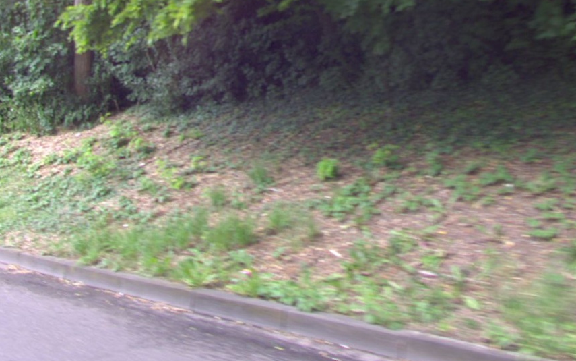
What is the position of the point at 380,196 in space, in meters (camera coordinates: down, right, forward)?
(0.15, 0.91, 6.80)

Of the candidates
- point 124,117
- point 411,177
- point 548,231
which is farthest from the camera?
point 124,117

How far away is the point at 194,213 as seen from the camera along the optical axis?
723 cm

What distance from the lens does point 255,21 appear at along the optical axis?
494 inches

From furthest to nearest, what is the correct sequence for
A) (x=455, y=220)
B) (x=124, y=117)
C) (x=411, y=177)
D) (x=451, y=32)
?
1. (x=124, y=117)
2. (x=451, y=32)
3. (x=411, y=177)
4. (x=455, y=220)

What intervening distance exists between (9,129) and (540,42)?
994cm

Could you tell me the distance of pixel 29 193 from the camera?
31.7 feet

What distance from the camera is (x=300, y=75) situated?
37.8 ft

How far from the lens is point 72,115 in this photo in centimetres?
1267

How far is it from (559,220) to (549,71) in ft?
11.6

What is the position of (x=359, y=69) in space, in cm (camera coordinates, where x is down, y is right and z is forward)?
(-173, 113, 1074)

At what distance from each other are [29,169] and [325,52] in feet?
17.1

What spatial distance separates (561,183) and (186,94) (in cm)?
768

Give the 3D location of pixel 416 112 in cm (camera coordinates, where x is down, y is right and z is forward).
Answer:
(-88, 169, 893)

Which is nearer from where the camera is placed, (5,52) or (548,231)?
(548,231)

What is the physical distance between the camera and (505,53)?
9.13 meters

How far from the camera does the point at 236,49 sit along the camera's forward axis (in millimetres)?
11323

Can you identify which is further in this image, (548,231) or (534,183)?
(534,183)

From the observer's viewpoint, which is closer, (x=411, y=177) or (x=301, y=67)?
(x=411, y=177)

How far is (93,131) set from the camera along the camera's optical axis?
39.9ft

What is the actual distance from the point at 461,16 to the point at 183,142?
432cm

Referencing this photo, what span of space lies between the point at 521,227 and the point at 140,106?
8.91m

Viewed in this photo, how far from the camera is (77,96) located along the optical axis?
13049mm
